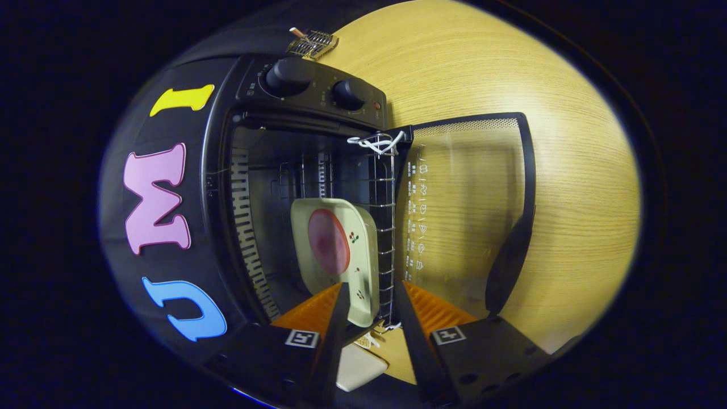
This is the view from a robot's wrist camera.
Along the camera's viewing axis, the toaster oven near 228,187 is 9.2 cm out.
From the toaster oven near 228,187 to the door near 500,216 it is 21.7 cm.
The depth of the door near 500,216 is 14.2 cm.
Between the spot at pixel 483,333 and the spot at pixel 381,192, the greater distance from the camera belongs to the spot at pixel 381,192.
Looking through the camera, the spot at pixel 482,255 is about 15.9 cm away.
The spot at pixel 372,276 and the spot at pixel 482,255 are 11.3 cm apart.
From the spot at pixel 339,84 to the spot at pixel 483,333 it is 22.2 cm.
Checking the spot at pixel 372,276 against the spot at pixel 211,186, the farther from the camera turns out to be the spot at pixel 372,276.
